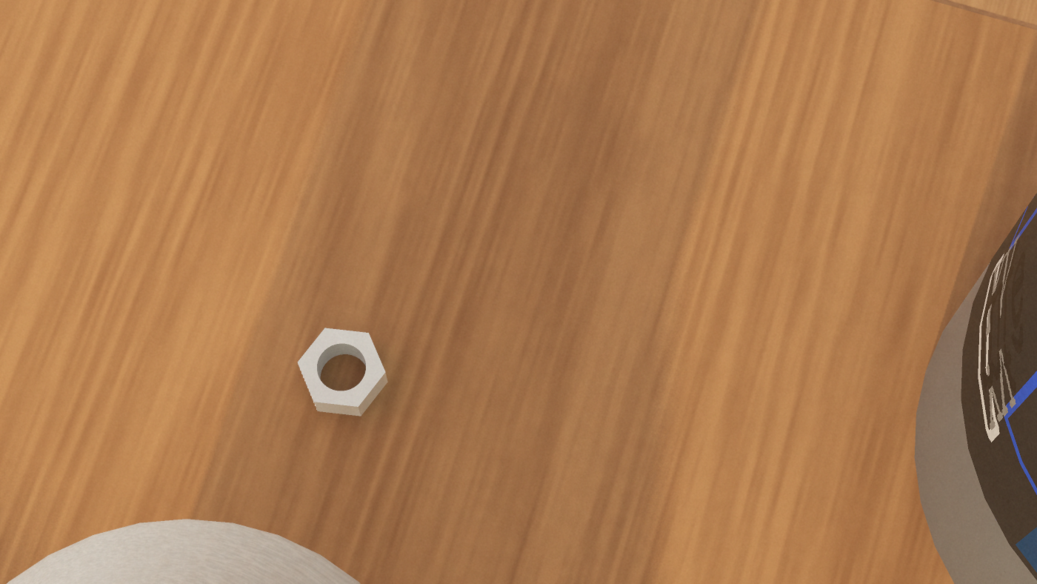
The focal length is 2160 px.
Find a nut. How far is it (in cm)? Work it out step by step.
Position in the image: (332, 348)
Edge pixels: (325, 328), (361, 415)
Apparent size = √((361 − 325)² + (415 − 328)²) = 94 px
Real size ≈ 1.6 cm
Distance from the camera = focal length × real size / apparent size = 2160 × 1.6 / 94 = 36.8 cm
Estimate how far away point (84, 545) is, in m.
0.243
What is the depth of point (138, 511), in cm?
35.9
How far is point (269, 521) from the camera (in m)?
0.359
